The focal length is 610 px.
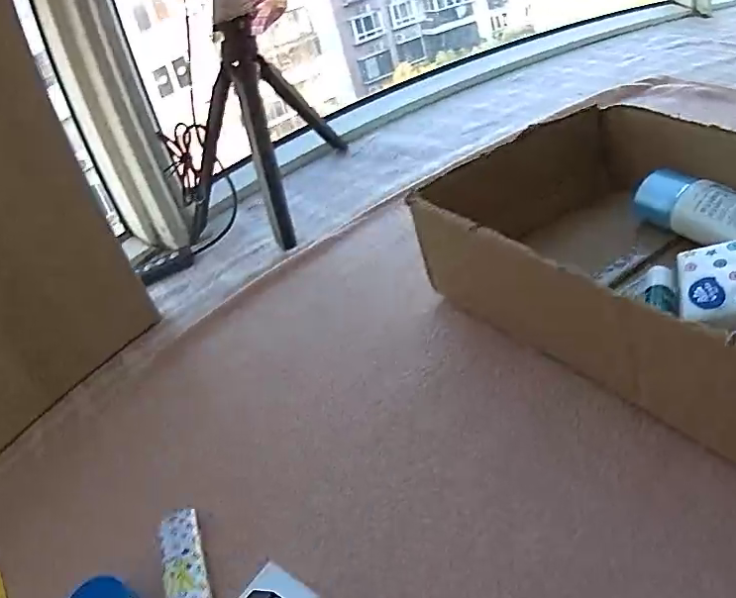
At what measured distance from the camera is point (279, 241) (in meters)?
0.475

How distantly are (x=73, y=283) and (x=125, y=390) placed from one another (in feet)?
0.311

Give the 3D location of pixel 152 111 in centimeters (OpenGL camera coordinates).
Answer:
(-20.3, 17.5, -51.6)

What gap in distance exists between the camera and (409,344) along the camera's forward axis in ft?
1.066

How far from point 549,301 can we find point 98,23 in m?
0.445

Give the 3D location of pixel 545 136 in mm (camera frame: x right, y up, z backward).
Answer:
(104, 104, -359)

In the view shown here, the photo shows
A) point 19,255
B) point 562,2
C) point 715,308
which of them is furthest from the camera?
point 562,2

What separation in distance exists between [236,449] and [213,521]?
0.043 m

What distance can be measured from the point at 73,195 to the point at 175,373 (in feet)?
0.520

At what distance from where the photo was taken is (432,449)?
26.0cm

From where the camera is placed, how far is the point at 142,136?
0.504 meters

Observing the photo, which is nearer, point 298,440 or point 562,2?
point 298,440

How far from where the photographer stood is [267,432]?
0.307 m

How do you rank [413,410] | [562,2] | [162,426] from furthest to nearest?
[562,2] → [162,426] → [413,410]

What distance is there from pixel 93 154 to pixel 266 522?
16.39 inches

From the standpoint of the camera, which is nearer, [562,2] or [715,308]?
[715,308]

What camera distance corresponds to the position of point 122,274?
17.16 inches

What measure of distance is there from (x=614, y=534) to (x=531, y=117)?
0.464m

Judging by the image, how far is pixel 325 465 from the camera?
0.899ft

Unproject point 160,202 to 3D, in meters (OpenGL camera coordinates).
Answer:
(-0.191, 0.092, -0.531)

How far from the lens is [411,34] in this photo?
68.7 centimetres

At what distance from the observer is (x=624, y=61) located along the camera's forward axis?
67.3cm

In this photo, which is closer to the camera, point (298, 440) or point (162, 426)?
point (298, 440)
